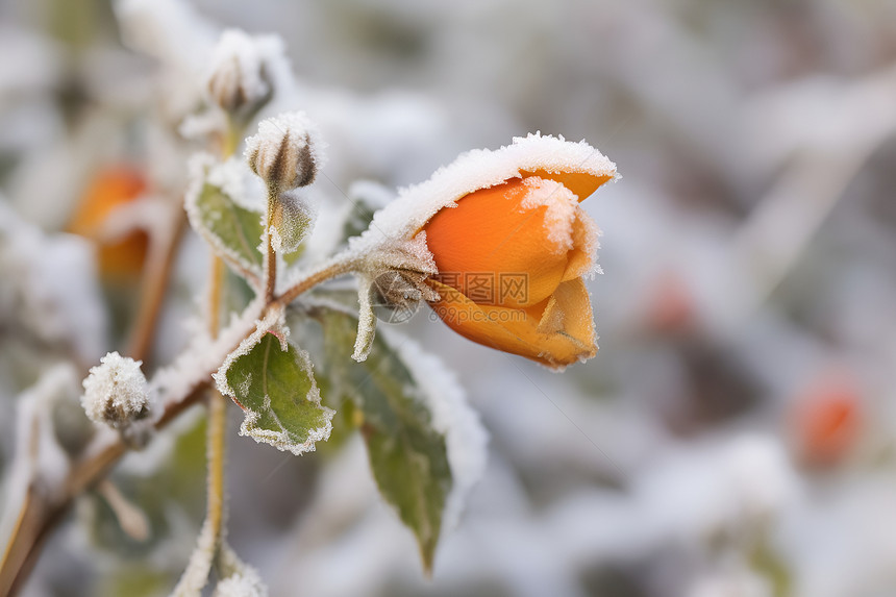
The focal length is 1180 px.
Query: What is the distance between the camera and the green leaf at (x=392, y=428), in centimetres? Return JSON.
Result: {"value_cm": 14.0}
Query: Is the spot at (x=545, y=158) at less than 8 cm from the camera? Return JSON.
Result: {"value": false}
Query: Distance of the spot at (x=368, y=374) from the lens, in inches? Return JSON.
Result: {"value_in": 5.5}
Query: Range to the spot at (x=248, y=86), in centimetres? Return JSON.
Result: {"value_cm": 14.1}
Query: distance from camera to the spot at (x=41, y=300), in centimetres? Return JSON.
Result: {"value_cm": 17.5}
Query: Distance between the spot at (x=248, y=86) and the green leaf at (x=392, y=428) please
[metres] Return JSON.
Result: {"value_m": 0.044}
